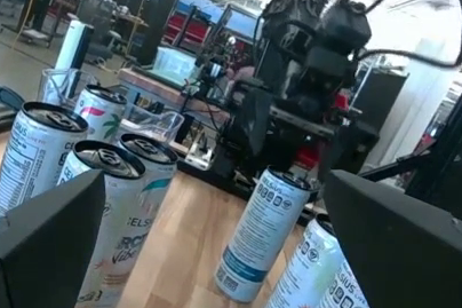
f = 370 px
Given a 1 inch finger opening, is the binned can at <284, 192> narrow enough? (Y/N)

N

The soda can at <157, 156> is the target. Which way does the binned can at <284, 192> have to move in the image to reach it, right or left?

left

